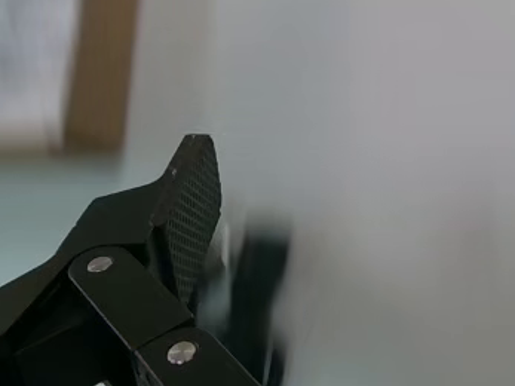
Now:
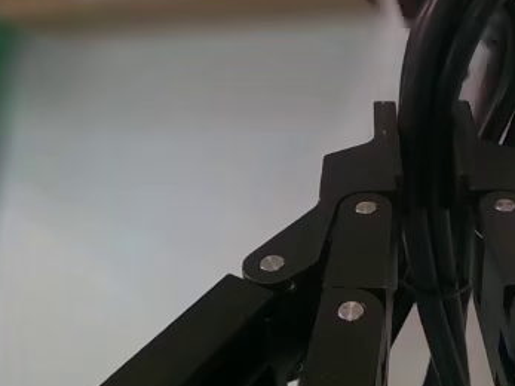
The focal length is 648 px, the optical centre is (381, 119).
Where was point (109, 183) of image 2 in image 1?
out of view
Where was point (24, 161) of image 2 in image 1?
out of view
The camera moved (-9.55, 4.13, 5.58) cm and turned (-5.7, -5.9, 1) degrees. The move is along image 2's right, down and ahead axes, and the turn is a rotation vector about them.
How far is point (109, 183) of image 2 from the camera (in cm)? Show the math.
In image 1: out of view, so can't triangulate
Estimated depth ≈ 31.9 cm
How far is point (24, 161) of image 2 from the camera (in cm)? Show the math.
In image 1: out of view, so can't triangulate
Estimated depth ≈ 33.3 cm
